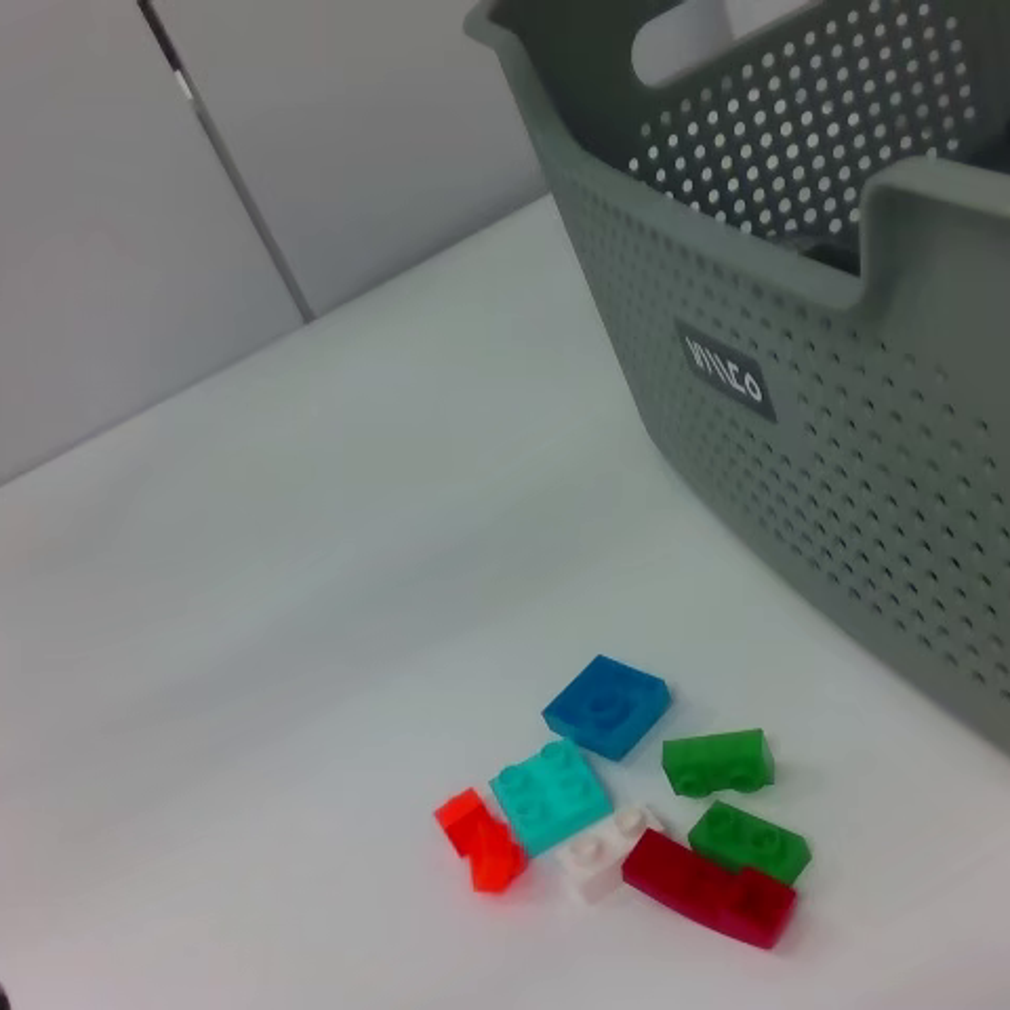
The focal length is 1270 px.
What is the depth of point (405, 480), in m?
0.619
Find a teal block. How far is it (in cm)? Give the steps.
Position in the image: (550, 794)
Opposite edges: (509, 819), (593, 771)
Size in pixels = sqrt((593 - 509)^2 + (819 - 771)^2) = 97 px
Actual size ≈ 3.1 cm
Depth = focal length * actual size / size in pixels = 1270 * 3.1 / 97 = 40.6 cm
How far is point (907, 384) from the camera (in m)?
0.293
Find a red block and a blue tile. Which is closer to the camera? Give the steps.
Red block: at (745, 905), depth ≈ 35.6 cm
Blue tile: at (607, 710), depth ≈ 43.8 cm
Compare the depths: 35.6 < 43.8
Closer: red block
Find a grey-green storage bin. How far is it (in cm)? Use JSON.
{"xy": [920, 432], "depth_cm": 30.0}
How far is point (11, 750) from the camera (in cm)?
56.5
